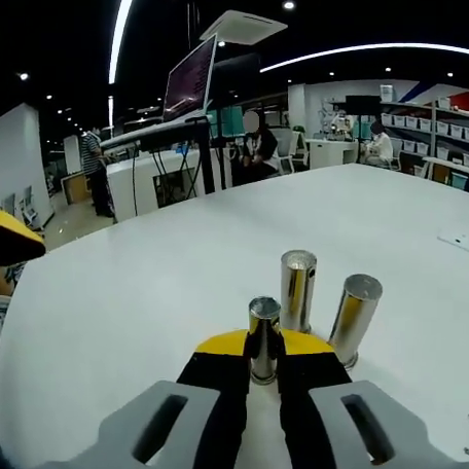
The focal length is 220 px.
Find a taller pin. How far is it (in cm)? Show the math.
Position in the image: (299, 286)
Endpoints: (281, 291), (313, 291)
Size in the image = 313 − 281 = 32 px
True size ≈ 1.8 cm
Depth = focal length × true size / size in the image = 220 × 1.8 / 32 = 12.4 cm
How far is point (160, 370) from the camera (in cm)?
11.4
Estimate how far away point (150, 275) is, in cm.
21.3
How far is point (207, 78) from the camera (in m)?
0.406
